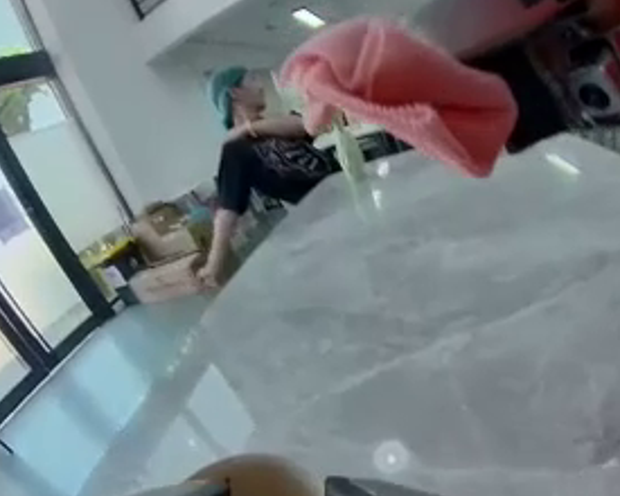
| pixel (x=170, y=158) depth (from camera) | 379.0 cm |
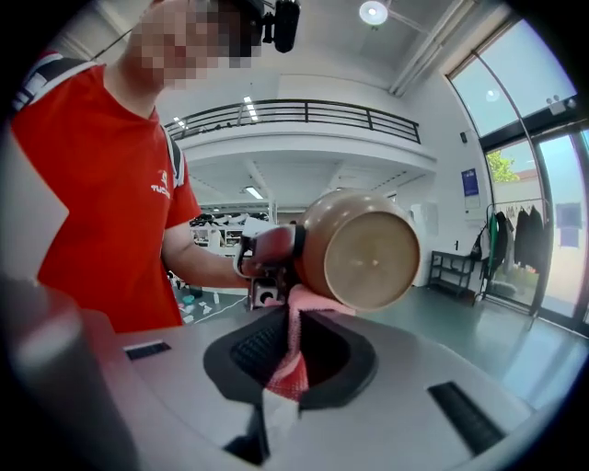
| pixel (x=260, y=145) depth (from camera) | 195.7 cm |
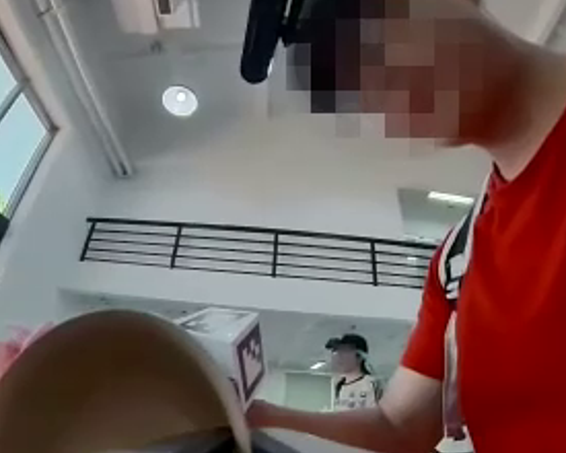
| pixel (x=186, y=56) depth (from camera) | 447.3 cm |
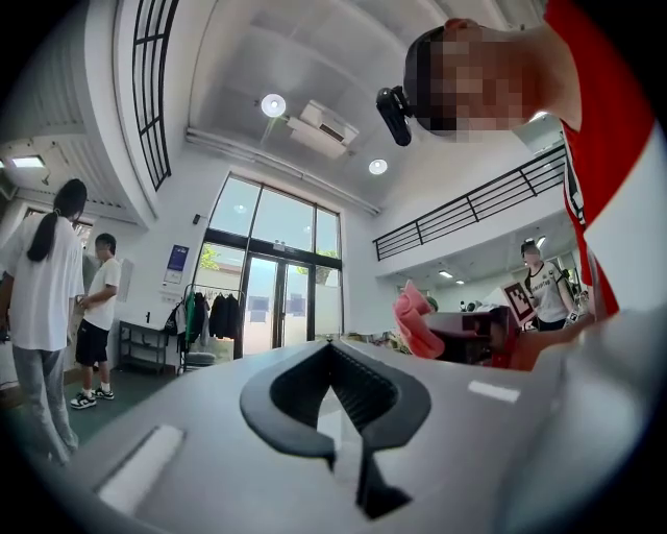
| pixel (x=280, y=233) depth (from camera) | 364.7 cm |
